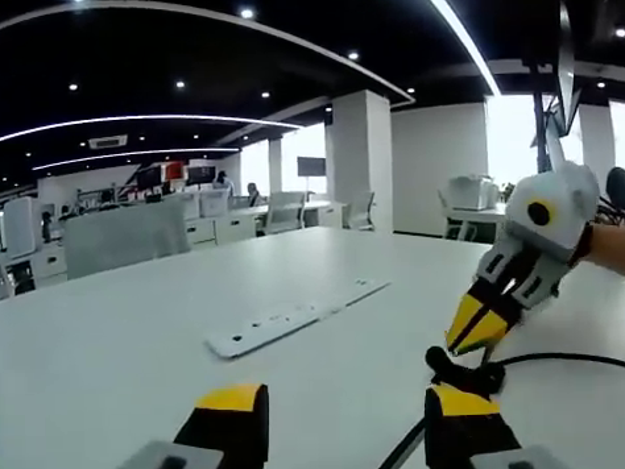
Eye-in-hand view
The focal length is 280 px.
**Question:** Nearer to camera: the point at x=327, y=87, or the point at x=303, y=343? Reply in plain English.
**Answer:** The point at x=303, y=343.

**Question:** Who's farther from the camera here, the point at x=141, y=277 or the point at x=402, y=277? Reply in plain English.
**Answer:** Farther: the point at x=141, y=277

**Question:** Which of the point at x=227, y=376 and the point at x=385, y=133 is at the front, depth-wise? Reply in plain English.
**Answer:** The point at x=227, y=376 is the nearer one.

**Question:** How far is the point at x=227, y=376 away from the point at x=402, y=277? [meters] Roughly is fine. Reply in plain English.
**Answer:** Roughly 0.34 m.

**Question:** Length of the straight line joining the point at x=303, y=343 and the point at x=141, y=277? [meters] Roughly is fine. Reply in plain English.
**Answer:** Around 0.47 m, point to point.

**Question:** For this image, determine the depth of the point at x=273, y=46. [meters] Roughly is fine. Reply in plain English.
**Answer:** I'd say 2.95 m.

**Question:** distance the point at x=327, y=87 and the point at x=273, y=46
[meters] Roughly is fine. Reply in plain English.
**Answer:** They're about 1.59 m apart.

